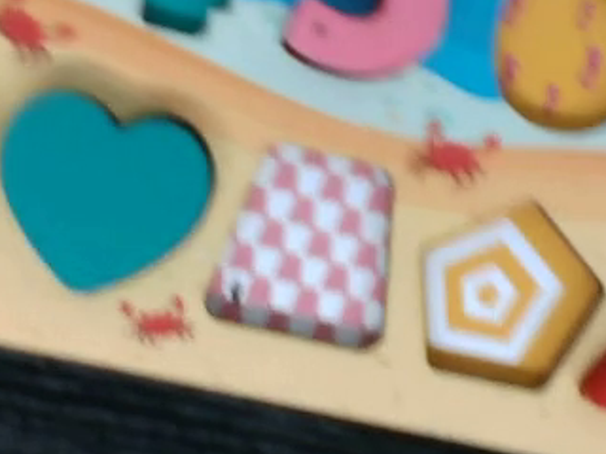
### Taking x to grow rightward, would the offset dx = x_centre - x_object for the teal heart be positive or negative?
Positive

### To find the teal heart in a copy of this photo flipped top-to-bottom, should you look on the left or right?
Left

